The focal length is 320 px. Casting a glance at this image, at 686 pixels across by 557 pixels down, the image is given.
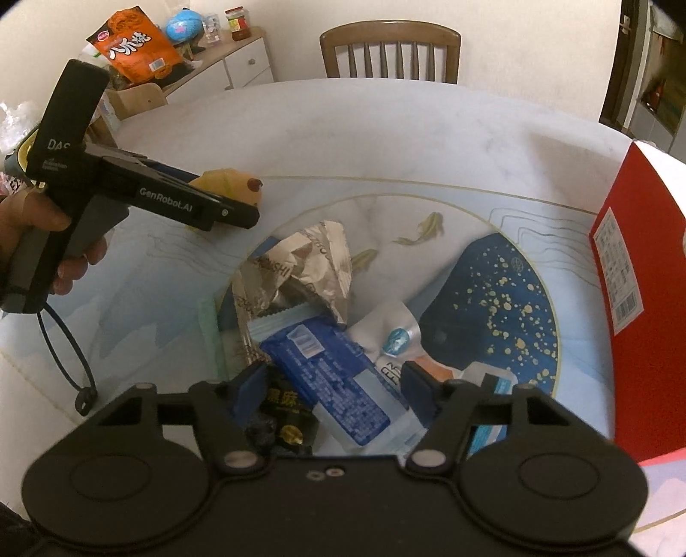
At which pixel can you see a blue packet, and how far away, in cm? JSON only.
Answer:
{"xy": [330, 377], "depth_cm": 14.9}

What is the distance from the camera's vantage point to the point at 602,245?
197mm

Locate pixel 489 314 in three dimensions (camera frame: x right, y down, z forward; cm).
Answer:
(10.5, 1.5, 20.0)

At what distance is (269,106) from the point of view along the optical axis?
43.3 centimetres

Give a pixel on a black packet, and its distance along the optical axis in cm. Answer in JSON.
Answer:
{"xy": [287, 411], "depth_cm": 15.3}

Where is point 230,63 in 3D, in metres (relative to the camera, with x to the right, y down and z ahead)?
(-0.325, -0.708, 0.757)

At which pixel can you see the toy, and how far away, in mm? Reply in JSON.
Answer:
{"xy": [231, 182], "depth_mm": 253}

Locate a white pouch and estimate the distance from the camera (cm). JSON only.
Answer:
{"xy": [395, 334], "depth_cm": 18.1}

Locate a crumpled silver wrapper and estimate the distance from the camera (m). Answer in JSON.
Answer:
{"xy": [299, 266], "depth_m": 0.181}

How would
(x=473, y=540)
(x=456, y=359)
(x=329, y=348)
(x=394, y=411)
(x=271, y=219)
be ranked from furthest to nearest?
1. (x=271, y=219)
2. (x=456, y=359)
3. (x=329, y=348)
4. (x=394, y=411)
5. (x=473, y=540)

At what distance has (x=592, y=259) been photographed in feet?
0.694

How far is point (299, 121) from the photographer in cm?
38.3

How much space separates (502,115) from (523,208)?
209 mm

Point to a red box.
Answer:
[634, 266]

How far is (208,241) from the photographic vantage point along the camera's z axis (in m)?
0.275

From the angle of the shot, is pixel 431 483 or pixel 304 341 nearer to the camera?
pixel 431 483

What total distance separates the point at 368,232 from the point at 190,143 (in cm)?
33.5

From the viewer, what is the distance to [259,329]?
166 millimetres

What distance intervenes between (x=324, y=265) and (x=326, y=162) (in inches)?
7.04

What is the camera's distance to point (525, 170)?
0.283 m

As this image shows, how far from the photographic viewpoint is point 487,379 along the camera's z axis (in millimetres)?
155

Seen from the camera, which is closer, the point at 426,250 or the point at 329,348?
the point at 329,348

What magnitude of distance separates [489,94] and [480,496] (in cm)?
54.8
